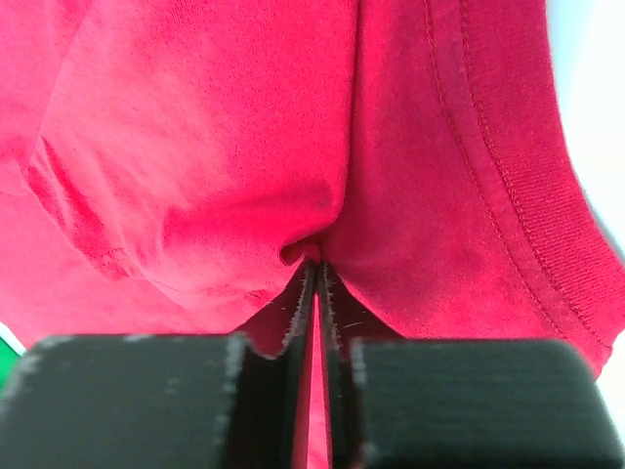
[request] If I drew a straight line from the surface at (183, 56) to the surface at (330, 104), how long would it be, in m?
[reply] approx 0.055 m
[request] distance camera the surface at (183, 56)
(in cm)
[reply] Somewhere near 12.6 cm.
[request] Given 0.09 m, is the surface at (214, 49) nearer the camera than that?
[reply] no
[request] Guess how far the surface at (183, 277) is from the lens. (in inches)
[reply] Approximately 6.7 in.
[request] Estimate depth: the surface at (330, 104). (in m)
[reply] It's roughly 0.126 m from the lens.
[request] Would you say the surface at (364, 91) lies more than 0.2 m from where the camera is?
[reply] no
